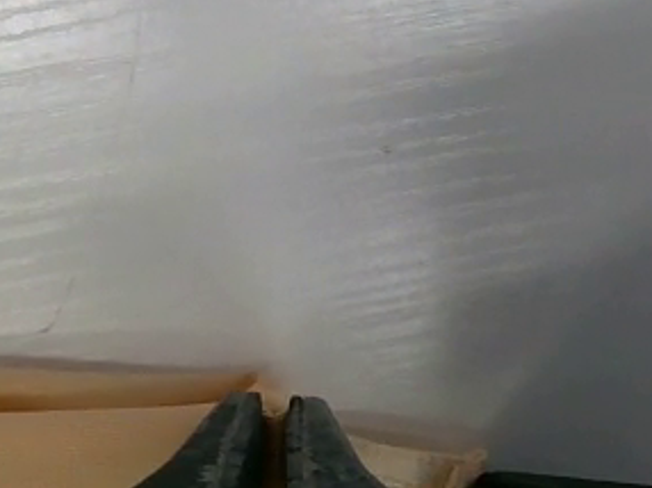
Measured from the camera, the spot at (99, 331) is 6.2 inches away.
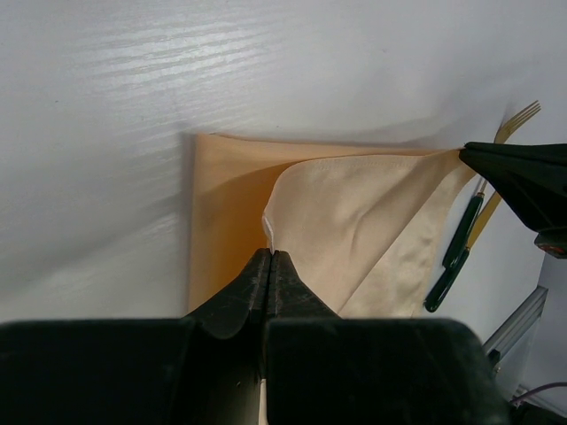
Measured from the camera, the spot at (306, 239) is 9.1 inches away.
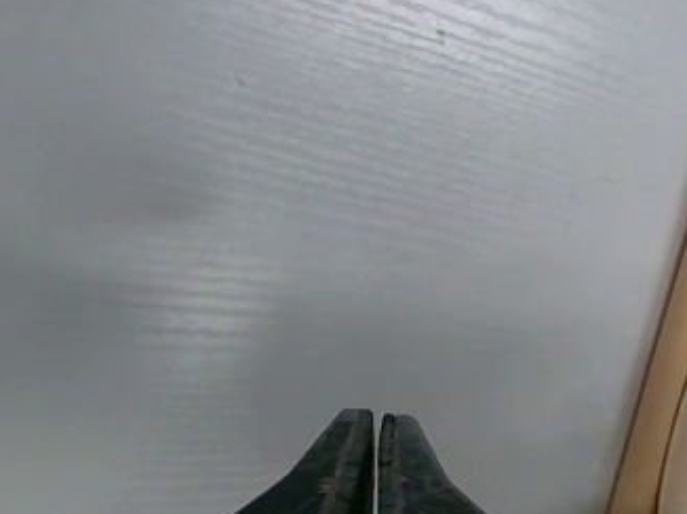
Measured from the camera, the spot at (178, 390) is 7.9 inches away.
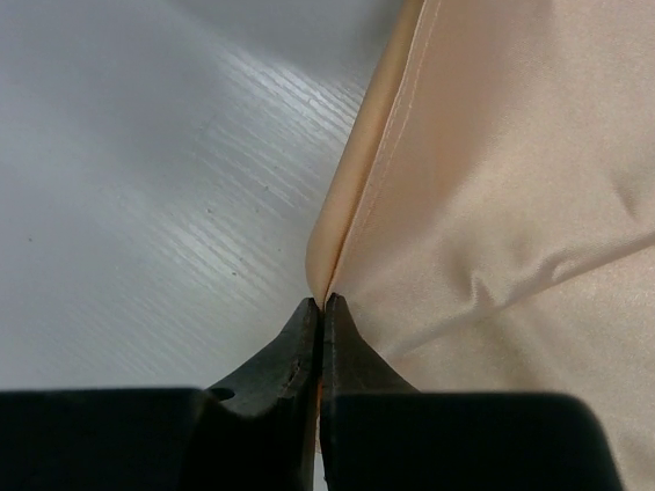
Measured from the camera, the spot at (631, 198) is 6.1 inches away.
